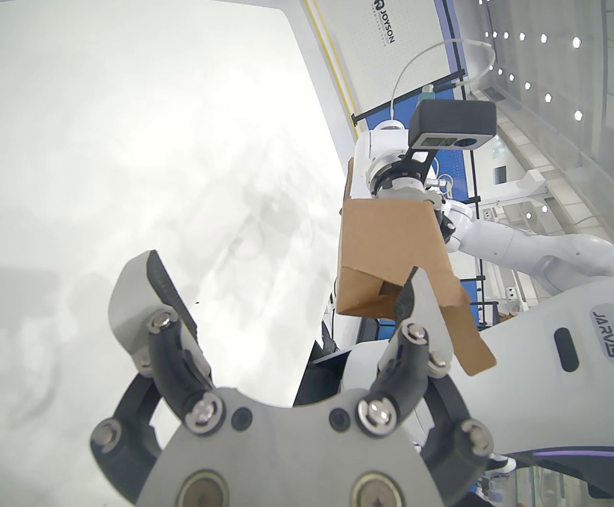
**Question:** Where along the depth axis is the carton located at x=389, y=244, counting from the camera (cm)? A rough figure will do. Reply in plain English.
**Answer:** The distance from the camera to the carton located at x=389, y=244 comes out to 18 cm.

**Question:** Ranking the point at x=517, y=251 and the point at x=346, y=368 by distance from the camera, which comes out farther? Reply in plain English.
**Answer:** Out of the point at x=517, y=251 and the point at x=346, y=368, the one further from the camera is the point at x=346, y=368.

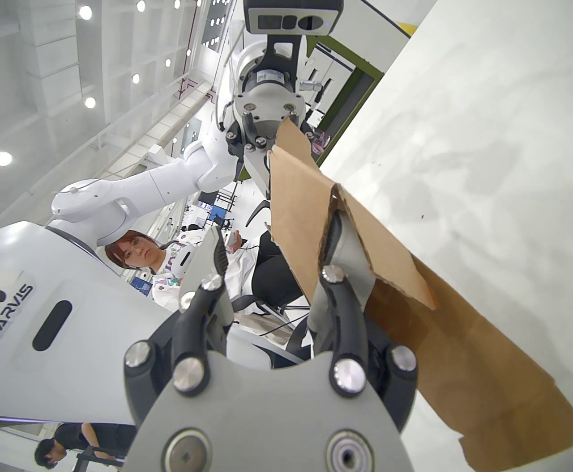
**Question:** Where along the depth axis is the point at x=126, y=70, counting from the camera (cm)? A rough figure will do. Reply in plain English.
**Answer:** The distance from the camera to the point at x=126, y=70 comes out to 439 cm.

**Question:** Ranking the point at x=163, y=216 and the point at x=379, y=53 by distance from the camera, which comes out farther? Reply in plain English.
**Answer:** Out of the point at x=163, y=216 and the point at x=379, y=53, the one further from the camera is the point at x=163, y=216.

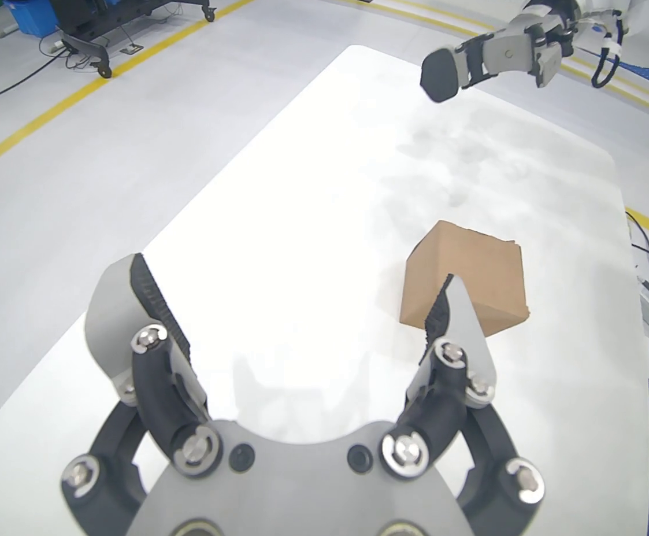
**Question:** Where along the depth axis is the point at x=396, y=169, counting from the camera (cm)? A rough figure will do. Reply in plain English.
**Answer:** The distance from the camera to the point at x=396, y=169 comes out to 42 cm.

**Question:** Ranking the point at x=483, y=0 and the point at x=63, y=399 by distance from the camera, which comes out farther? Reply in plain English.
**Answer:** Out of the point at x=483, y=0 and the point at x=63, y=399, the one further from the camera is the point at x=483, y=0.

